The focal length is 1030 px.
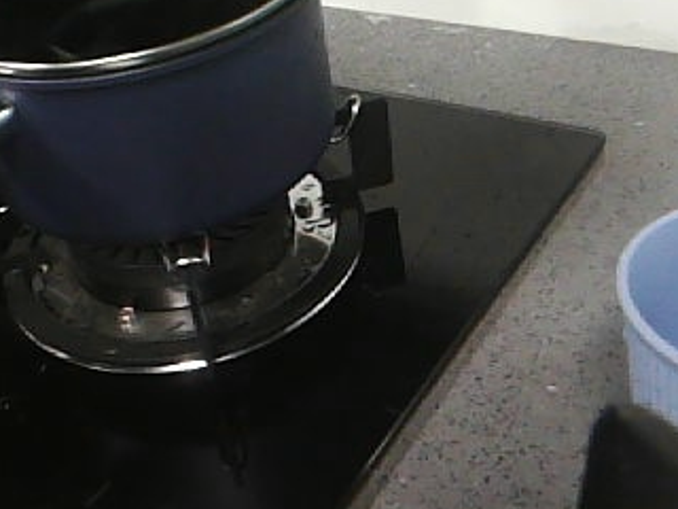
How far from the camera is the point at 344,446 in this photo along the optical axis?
1.324 ft

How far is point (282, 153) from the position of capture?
0.421 m

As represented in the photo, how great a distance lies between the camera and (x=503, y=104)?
0.591 meters

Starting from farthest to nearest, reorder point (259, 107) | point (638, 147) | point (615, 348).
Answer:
point (638, 147) → point (615, 348) → point (259, 107)

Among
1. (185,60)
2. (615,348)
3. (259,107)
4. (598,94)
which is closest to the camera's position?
(185,60)

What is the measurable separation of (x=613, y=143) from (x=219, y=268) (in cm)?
22.8

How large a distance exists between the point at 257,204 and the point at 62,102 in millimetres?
92

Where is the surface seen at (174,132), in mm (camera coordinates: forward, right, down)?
(385, -62, -46)

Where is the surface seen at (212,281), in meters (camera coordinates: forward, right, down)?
(0.448, -0.055, 0.012)

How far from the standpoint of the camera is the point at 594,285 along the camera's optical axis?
0.469m

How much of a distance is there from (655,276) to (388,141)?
7.77 inches

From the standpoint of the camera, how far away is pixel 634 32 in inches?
24.54

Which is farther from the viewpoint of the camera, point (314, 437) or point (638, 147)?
point (638, 147)

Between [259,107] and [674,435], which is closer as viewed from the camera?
[674,435]

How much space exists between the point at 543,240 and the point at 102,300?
206mm

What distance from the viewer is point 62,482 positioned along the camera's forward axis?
1.320 ft

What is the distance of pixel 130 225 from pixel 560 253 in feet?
0.661

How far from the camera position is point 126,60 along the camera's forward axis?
36.2 centimetres

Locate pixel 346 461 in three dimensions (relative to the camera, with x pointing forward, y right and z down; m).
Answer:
(0.398, 0.002, 0.078)

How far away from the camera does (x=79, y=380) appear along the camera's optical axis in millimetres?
446

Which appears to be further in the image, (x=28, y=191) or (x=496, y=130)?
(x=496, y=130)

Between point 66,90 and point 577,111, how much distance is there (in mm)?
309

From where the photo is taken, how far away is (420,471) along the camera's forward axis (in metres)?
0.395
